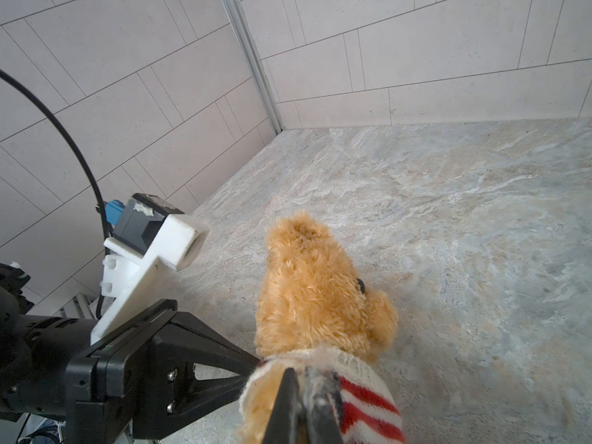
Calculate the distance from the surface at <411, 67> to the surface at <455, 22>. Report lengths in centimetres.
9.5 cm or so.
Calculate the distance from the surface at <484, 146> to the surface at <157, 215>. Report lengths in centimetres.
52.8 cm or so.
Calculate the distance from the surface at <123, 286> to the surface at <23, 130>. Report lengths in centimetres.
57.8 cm or so.
State how much farther from the camera the surface at <411, 67> is than the surface at <123, 286>. Report lengths in centimetres.
By about 38.9 cm.
If I'm looking through this camera, how far away is the surface at <484, 146>? Report lengths in centimetres.
Looks like 45.3 cm.
100 cm — is the surface at <455, 22> closer than that to the camera? Write 1 for yes and 0 for no.
1
Which is farther out, the surface at <255, 287> or the surface at <23, 130>?
The surface at <23, 130> is farther.
Guess how far the surface at <157, 215> is from the lens. Report lengths in centimetres.
I'd estimate 16.4 cm.
